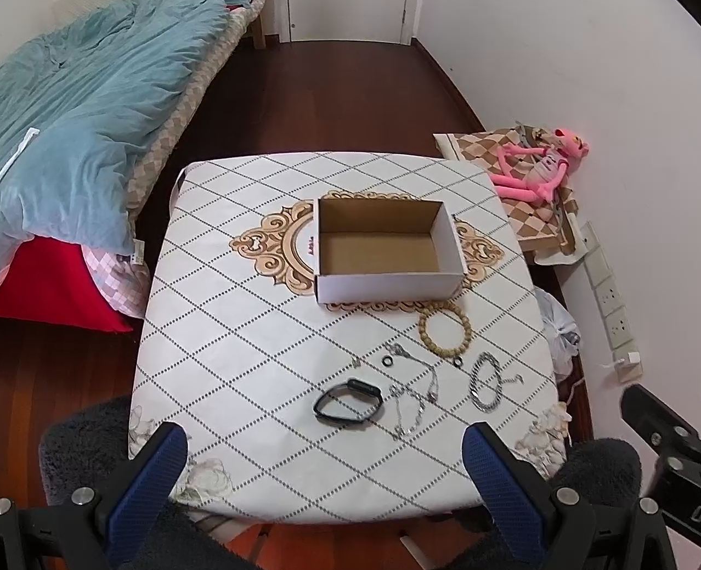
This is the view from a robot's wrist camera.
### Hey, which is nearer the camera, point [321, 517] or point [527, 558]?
point [527, 558]

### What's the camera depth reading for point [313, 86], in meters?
1.571m

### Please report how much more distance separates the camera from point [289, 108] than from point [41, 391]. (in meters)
0.736m

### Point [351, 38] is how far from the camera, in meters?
2.007m

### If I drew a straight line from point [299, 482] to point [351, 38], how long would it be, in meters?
2.663m

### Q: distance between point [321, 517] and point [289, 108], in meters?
1.605m

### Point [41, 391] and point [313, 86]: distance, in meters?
1.827m

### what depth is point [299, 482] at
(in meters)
0.321m

